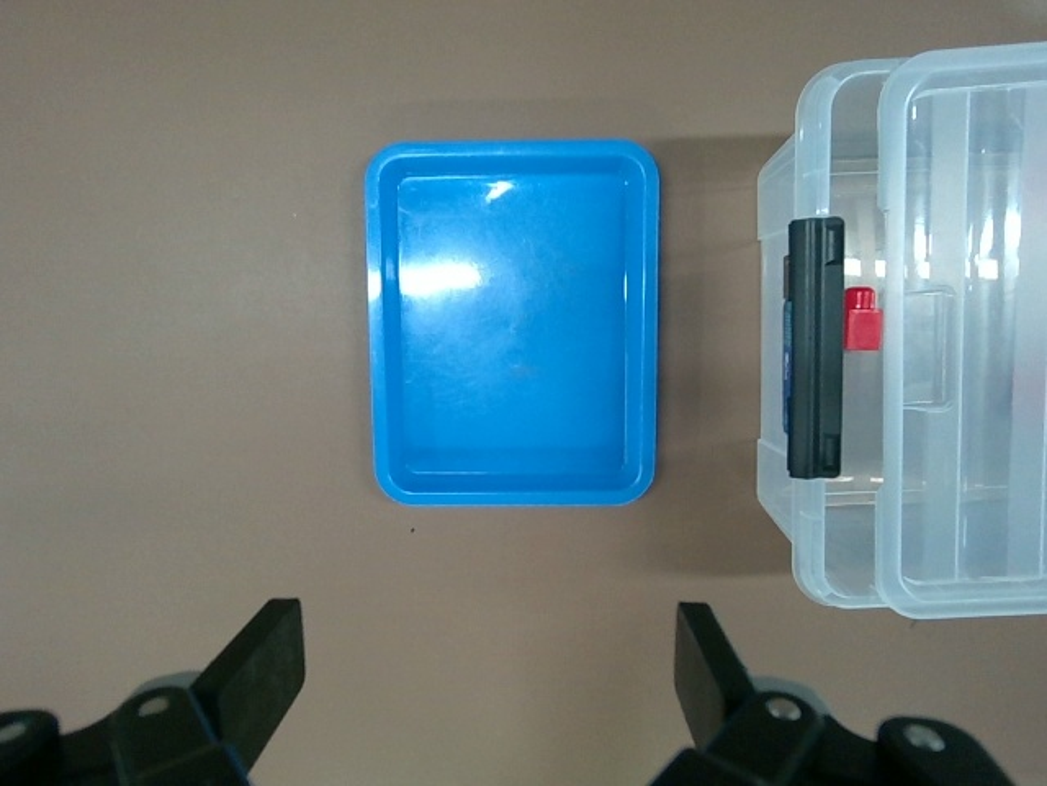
[INFO] measured depth of the black latch bar: 42.5 centimeters
[INFO] the black latch bar estimated length: 17.6 centimeters
